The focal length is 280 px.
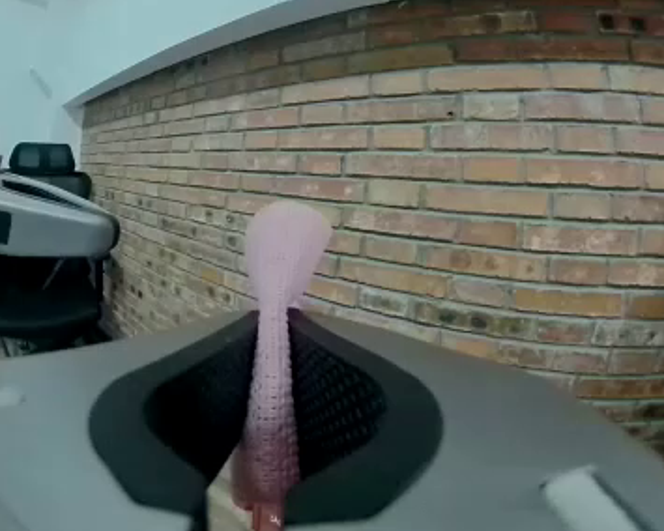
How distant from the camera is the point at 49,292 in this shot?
38.63 inches

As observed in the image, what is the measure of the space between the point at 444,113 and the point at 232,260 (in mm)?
671

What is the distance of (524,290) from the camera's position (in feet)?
1.724

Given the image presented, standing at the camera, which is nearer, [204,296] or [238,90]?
[238,90]

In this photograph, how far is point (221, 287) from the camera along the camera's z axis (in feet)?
2.807

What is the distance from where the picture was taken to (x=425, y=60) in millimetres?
471

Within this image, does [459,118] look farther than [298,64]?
No

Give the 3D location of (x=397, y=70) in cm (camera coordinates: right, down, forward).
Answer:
(15.5, -39.4, 49.8)

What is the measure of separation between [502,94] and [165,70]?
3.632 ft

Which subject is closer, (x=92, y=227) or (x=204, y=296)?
(x=92, y=227)

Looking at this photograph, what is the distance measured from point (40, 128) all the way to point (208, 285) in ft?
5.190

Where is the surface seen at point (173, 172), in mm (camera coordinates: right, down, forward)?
(-562, -306, 859)

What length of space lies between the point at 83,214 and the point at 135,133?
116.8 centimetres

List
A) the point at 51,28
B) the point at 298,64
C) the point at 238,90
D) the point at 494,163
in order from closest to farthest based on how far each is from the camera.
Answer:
the point at 494,163 → the point at 298,64 → the point at 238,90 → the point at 51,28

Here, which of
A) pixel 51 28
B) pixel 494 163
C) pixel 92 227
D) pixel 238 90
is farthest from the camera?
pixel 51 28

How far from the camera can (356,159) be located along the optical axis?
59.0cm

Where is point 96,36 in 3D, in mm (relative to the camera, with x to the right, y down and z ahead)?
(-1101, -1014, 735)

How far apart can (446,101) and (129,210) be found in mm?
1261

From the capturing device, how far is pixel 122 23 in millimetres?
631

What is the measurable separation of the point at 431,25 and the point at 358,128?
274 mm

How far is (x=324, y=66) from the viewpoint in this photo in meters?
0.553

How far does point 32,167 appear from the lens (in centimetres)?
91.3

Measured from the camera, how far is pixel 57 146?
981 millimetres
